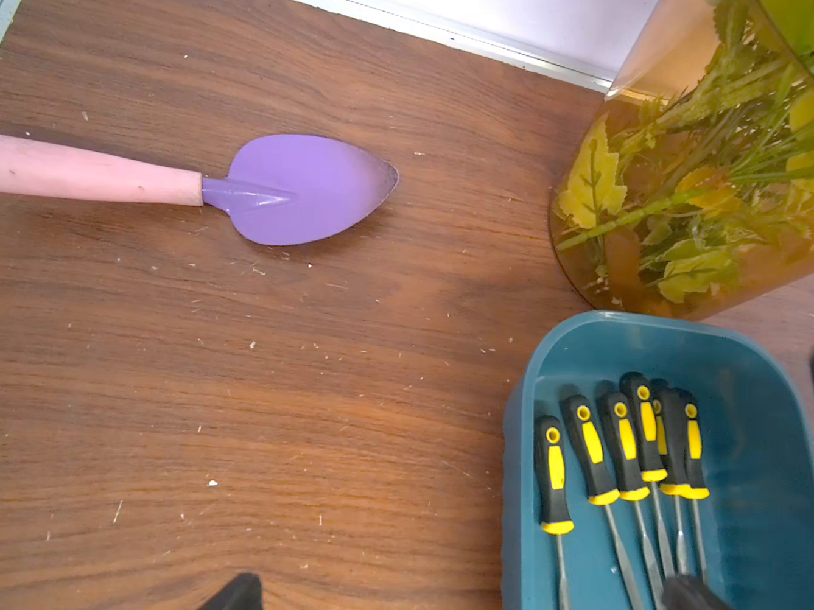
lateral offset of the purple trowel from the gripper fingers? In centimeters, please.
9.7 centimetres to the left.
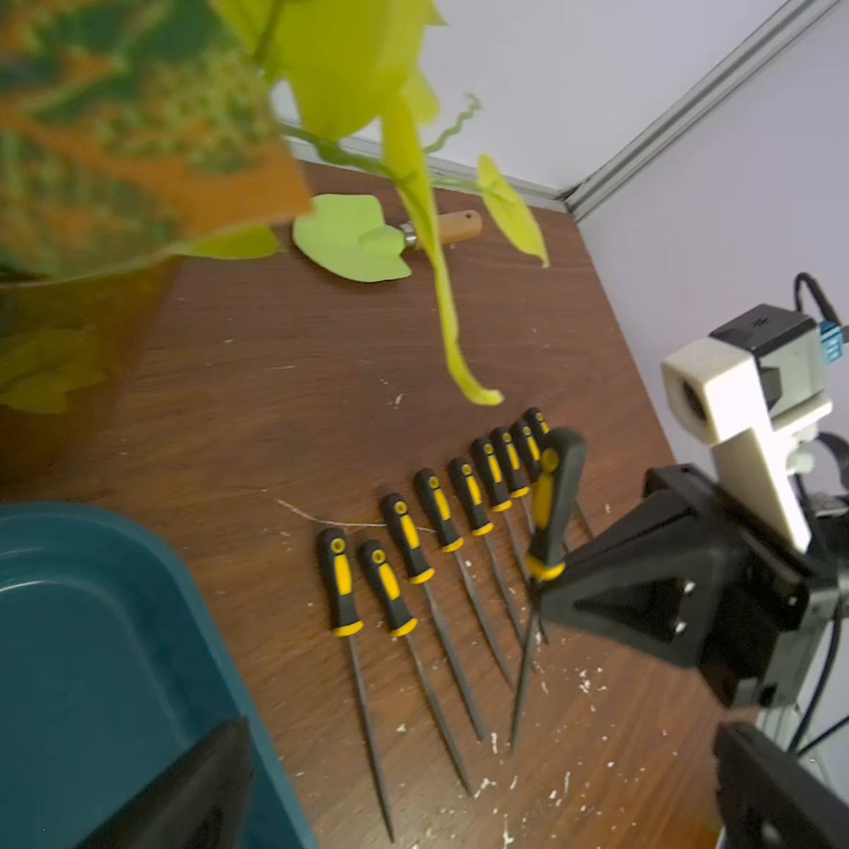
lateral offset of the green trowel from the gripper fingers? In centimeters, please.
10.7 centimetres to the left.
